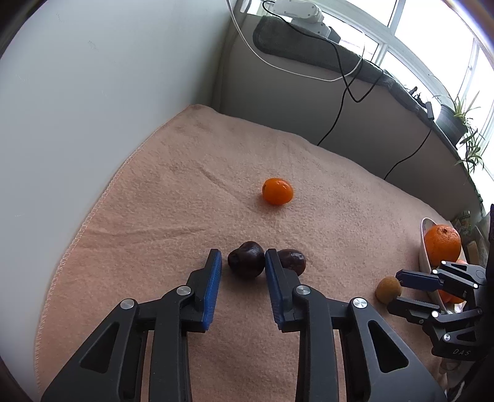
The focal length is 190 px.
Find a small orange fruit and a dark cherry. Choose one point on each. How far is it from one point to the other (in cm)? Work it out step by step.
Small orange fruit: at (277, 191), depth ≈ 16.3 cm
Dark cherry: at (246, 259), depth ≈ 11.5 cm
Difference in the image plane ≈ 5.3 cm
Depth difference = 16.3 - 11.5 = 4.8 cm
Straight-line distance = sqrt(difference in the image plane^2 + depth difference^2) = sqrt(5.3^2 + 4.8^2) = 7.2 cm
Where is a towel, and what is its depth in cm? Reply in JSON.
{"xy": [173, 186], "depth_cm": 15.4}
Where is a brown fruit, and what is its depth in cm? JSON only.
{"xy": [387, 289], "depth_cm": 12.3}
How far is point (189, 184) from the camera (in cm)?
16.0
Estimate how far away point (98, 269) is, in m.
0.092
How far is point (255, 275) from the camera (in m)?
0.118
